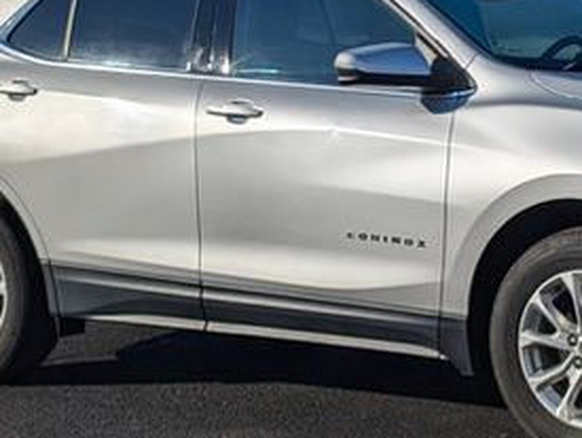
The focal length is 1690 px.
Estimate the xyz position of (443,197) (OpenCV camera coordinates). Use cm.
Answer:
(50, -7, 558)

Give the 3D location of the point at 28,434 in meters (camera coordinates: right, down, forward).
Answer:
(-0.91, 0.75, 6.01)

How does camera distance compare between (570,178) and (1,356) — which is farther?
(1,356)

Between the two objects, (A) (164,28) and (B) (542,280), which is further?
(A) (164,28)

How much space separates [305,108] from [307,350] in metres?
1.66

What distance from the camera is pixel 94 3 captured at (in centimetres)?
668

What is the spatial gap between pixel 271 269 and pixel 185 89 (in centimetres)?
77

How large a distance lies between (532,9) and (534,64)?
0.44 meters

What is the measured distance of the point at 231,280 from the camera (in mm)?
6083

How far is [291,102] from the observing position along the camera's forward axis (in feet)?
19.6

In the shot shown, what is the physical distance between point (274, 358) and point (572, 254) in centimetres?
209

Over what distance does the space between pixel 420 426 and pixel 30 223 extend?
5.60 feet

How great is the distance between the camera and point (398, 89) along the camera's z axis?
5.76 meters

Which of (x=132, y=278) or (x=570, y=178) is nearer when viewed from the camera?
(x=570, y=178)

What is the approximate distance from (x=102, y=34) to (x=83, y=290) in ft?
3.27

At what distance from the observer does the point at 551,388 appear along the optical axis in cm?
549

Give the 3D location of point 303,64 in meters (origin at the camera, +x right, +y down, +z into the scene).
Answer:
(0.05, -0.56, 6.07)

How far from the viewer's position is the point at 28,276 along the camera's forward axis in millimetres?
6568

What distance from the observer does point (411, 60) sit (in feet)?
18.5

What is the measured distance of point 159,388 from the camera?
6672 millimetres

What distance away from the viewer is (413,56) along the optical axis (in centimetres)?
565
